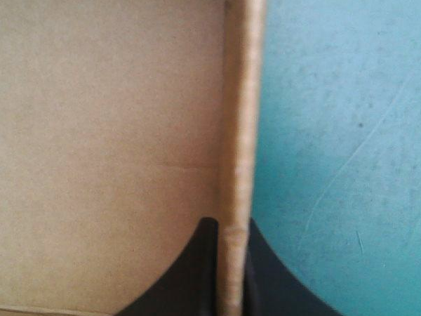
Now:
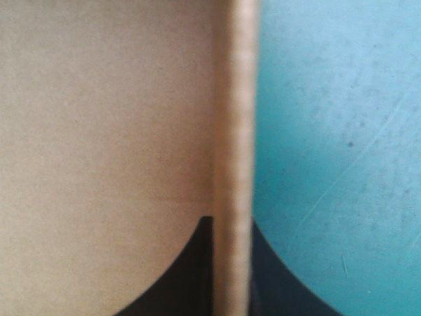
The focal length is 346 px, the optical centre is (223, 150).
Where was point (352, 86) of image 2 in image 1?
[360, 70]
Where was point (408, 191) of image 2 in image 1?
[415, 166]
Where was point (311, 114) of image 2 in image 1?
[323, 98]
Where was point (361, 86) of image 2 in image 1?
[367, 70]
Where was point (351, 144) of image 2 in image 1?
[361, 124]
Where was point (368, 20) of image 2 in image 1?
[371, 9]
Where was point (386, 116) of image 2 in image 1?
[391, 97]
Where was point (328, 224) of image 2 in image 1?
[342, 201]
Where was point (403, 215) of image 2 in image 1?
[412, 190]
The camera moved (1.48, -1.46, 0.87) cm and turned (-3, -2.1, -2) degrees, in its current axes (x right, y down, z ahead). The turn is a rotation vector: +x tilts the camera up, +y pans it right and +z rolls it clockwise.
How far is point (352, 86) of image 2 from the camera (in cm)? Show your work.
Same point in image 1: (360, 70)
Lens distortion: small
Corrected for the turn = (360, 70) rotated by (3, 2.1, 2) degrees = (380, 54)
Parallax in y = 54 - 86 = -32 px
Pixels from centre = 54 - 150 = -96 px
Depth = (focal length * move down - pixels from centre * move ahead) / parallax = (346 * (-1.46) - (-96) * 0.87) / (-32) = (-505.16 - (-83.52)) / (-32) = -421.64 / (-32) = 13.2 cm
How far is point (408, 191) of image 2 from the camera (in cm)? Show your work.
Same point in image 1: (415, 166)
Lens distortion: small
Corrected for the turn = (415, 166) rotated by (3, 2.1, 2) degrees = (431, 155)
Parallax in y = 155 - 191 = -36 px
Pixels from centre = 155 - 150 = 5 px
Depth = (focal length * move down - pixels from centre * move ahead) / parallax = (346 * (-1.46) - 5 * 0.87) / (-36) = (-505.16 - 4.35) / (-36) = -509.51 / (-36) = 14.2 cm
